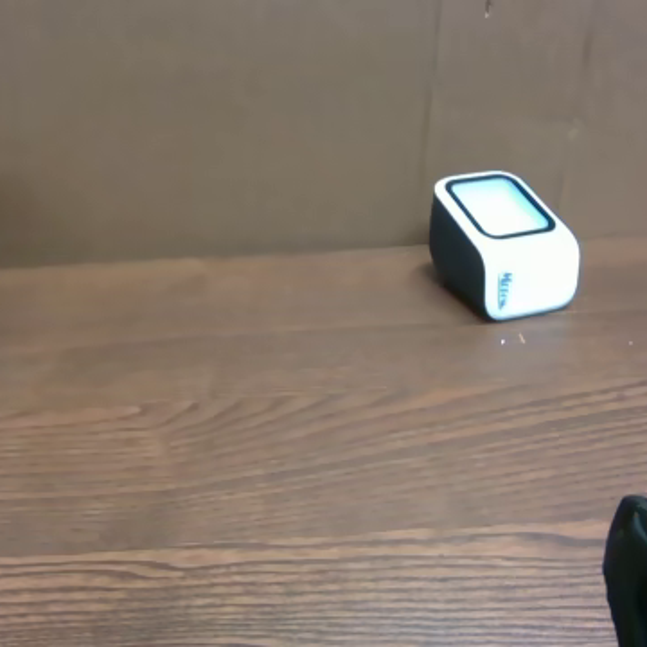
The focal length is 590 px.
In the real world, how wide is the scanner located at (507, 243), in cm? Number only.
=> 11.7
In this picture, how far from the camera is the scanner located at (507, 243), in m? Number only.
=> 0.463
